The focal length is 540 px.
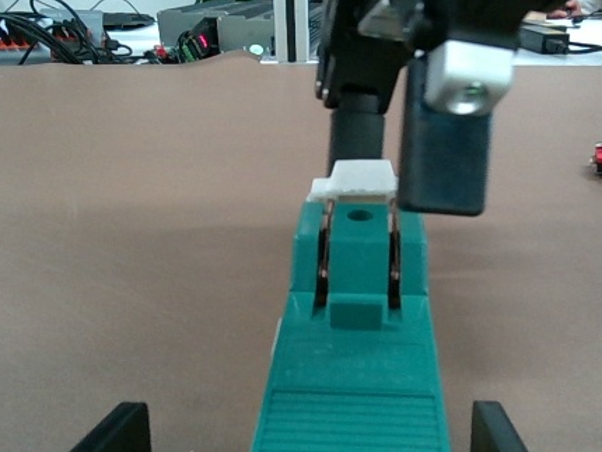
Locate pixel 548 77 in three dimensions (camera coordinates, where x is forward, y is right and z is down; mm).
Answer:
(601, 284, -171)

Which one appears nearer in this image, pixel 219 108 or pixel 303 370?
pixel 303 370

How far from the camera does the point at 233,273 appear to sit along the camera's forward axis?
0.242 meters

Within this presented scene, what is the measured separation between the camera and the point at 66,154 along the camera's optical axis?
39.1 centimetres

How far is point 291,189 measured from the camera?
0.326 meters

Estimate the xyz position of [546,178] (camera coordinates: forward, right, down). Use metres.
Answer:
(0.332, 0.156, -0.030)

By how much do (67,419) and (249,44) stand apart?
0.701 m

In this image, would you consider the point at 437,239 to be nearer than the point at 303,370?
No

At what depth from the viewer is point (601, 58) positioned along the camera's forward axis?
2.483 ft

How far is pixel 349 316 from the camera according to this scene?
15.1cm

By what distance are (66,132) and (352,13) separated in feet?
1.027

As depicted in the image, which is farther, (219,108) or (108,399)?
(219,108)

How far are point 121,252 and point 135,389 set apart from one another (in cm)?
9.7

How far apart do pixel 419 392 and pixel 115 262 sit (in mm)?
170

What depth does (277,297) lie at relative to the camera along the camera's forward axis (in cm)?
22.4

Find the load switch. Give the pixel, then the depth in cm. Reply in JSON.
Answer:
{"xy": [349, 405], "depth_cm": 12.7}

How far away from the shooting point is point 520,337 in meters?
0.194

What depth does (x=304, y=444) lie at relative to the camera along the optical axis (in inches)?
4.67
